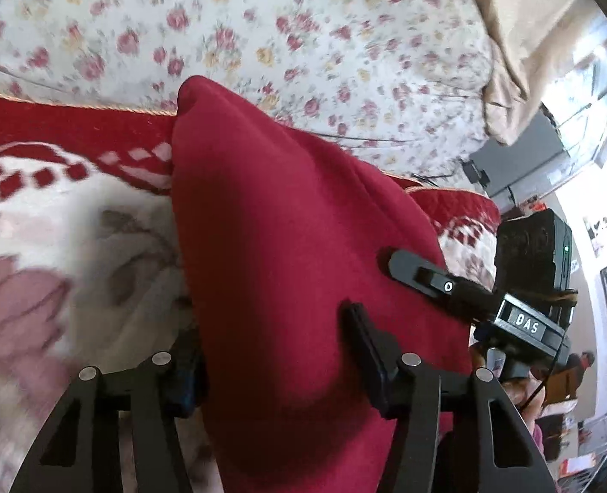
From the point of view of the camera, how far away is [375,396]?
75 mm

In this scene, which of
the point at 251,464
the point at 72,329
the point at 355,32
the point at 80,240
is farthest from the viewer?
the point at 355,32

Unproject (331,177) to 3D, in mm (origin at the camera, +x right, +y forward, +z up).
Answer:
(17, 153, 41)

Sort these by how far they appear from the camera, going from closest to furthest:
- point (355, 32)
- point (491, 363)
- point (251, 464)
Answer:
point (251, 464), point (491, 363), point (355, 32)

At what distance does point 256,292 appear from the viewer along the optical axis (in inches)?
3.60

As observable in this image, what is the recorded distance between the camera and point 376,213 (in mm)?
151

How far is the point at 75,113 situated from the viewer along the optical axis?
17.1cm

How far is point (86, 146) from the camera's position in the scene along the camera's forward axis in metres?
0.161

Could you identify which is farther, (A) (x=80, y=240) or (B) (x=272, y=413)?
(A) (x=80, y=240)

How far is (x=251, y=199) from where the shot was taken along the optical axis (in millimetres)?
105

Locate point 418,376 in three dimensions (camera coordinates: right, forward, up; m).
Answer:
(0.036, 0.068, -0.040)

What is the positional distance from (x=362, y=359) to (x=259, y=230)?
0.207ft

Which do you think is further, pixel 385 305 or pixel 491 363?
pixel 491 363

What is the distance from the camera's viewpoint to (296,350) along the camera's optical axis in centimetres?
8.8

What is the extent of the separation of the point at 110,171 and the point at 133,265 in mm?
92

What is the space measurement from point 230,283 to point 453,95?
0.678 m

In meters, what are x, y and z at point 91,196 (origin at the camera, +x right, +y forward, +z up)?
(-0.155, 0.145, 0.038)

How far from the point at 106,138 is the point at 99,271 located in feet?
0.465

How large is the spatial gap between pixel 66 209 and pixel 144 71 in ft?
0.590

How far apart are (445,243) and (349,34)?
41.0cm

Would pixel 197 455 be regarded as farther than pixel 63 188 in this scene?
No

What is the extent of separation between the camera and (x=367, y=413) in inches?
3.62

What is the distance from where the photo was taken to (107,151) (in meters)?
0.174
